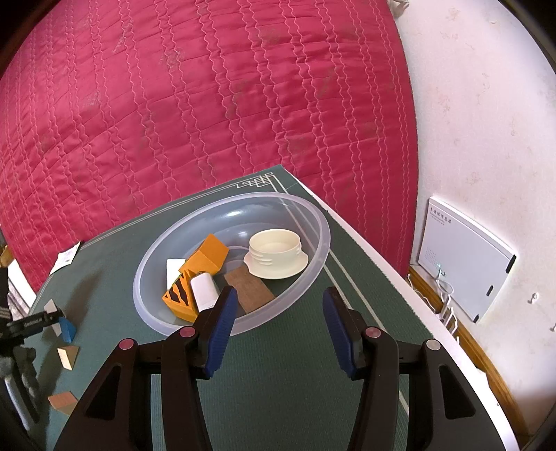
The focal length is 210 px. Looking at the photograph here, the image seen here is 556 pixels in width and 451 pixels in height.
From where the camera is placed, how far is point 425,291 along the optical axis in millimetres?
772

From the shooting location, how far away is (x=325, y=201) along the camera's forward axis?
1.926ft

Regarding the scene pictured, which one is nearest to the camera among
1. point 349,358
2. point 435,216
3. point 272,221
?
point 349,358

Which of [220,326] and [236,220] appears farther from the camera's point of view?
[236,220]

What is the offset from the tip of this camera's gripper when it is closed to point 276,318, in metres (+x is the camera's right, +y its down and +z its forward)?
(-0.003, 0.035, 0.044)

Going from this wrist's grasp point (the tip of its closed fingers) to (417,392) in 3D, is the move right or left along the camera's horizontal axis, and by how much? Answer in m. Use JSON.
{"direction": "right", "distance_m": 0.048}

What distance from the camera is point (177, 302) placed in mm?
167

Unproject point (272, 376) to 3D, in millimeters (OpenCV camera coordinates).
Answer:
(-5, 102, 131)

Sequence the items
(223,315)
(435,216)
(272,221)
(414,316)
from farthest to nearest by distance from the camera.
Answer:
(435,216) → (272,221) → (414,316) → (223,315)

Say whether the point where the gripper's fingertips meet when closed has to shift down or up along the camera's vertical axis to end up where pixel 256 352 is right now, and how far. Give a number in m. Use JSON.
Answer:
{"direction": "down", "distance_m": 0.056}

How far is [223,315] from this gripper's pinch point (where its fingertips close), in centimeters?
4.7

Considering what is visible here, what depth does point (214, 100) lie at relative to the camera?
40.4cm

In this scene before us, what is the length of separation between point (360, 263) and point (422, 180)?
0.667 meters

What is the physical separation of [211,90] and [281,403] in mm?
545

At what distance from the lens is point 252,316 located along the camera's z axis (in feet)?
0.452

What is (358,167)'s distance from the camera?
0.561 metres

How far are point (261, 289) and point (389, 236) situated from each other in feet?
2.269

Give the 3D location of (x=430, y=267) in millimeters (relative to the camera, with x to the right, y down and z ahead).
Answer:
(626, 137, 717)

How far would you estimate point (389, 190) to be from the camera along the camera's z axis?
625 millimetres

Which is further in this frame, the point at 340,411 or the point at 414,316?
the point at 414,316

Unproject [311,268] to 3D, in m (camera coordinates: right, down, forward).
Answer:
(0.026, 0.026, 0.165)

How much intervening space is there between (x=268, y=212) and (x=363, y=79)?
0.485m

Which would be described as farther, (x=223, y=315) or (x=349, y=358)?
(x=223, y=315)

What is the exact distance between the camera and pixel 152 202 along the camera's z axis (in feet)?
1.571

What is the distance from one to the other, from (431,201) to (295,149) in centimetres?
53.6

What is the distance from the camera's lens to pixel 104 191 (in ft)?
1.387
